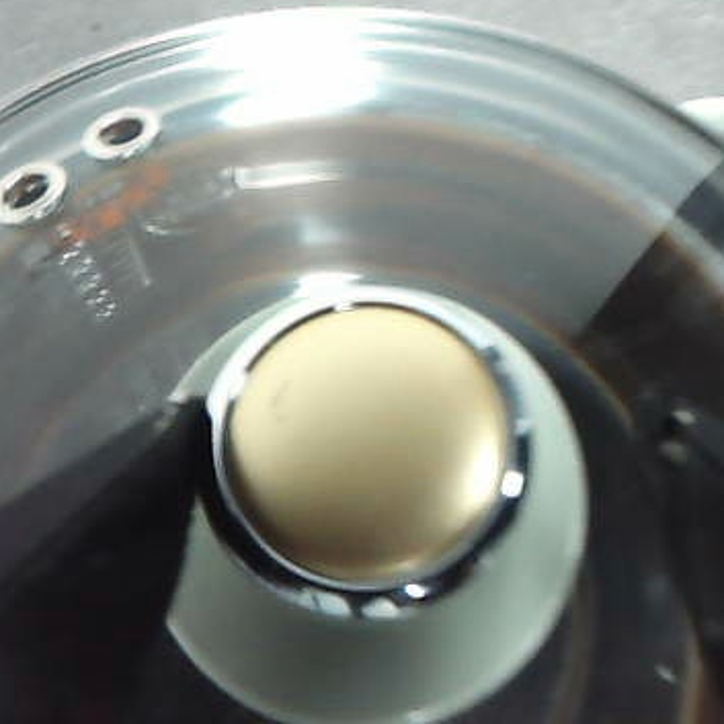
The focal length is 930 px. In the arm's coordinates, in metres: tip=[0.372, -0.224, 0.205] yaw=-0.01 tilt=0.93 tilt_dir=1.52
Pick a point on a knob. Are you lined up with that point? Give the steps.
Knob: pixel (370, 448)
Spot straight below the gripper: (423, 421)
Gap right in the picture: about -0.008 m
Gap up in the picture: about -0.006 m
Picture right, in the arm's axes = (cos(yaw), sin(yaw)) = (cos(-0.01), sin(-0.01)) = (1.000, -0.010)
Picture up, in the arm's axes = (-sin(yaw), cos(yaw)) = (0.010, 1.000)
Move = gap right * picture right + gap up * picture up = -0.008 * (1.000, -0.010) + (-0.006) * (0.010, 1.000) = (-0.008, -0.006) m
New position = tip + move = (0.372, -0.224) + (-0.008, -0.006) = (0.364, -0.230) m
Length of the move = sqrt((-0.008)^2 + (-0.006)^2) = 0.010 m
Lined up (within 0.02 m)? 0.010 < 0.02, so yes
